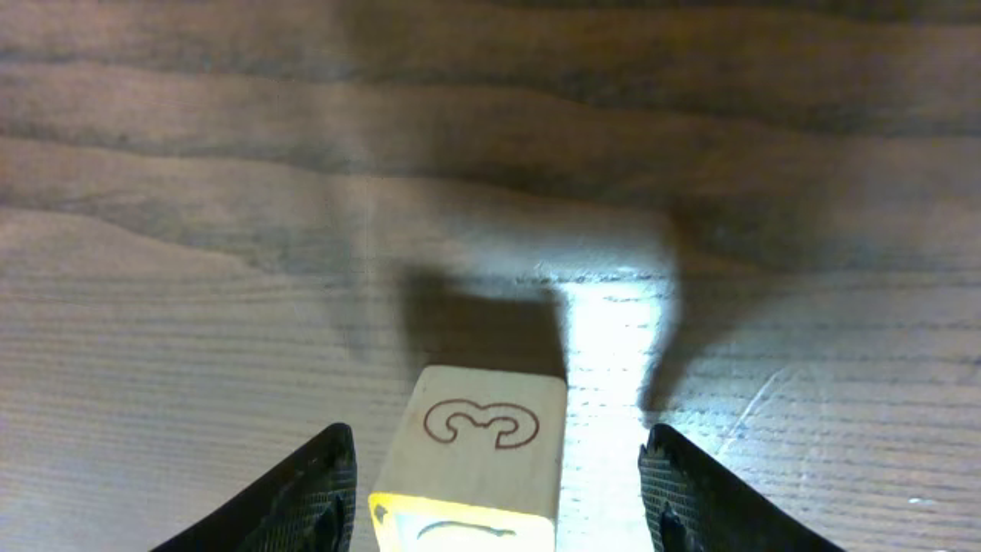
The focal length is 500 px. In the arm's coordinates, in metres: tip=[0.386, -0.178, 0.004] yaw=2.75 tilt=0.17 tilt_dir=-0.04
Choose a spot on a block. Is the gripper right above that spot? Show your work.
Block: at (465, 497)
Going straight down, the gripper lands at: (489, 452)
Error right in the image ≈ -0.001 m
Error up in the image ≈ 0.008 m, ignoring height (the point only appears below the landing spot because of the viewpoint)
Image right, in the arm's axes = (cos(yaw), sin(yaw)) = (cos(2.75), sin(2.75)) = (-0.924, 0.382)
Image up, in the arm's axes = (-sin(yaw), cos(yaw)) = (-0.382, -0.924)
Move = error right * image right + error up * image up = -0.001 * (-0.924, 0.382) + 0.008 * (-0.382, -0.924) = (-0.002, -0.008) m
Target = tip + move = (0.386, -0.178) + (-0.002, -0.008) = (0.384, -0.186) m
Length of the move = sqrt((-0.002)^2 + (-0.008)^2) = 0.008 m
Lined up (within 0.02 m)? 0.008 < 0.02, so yes
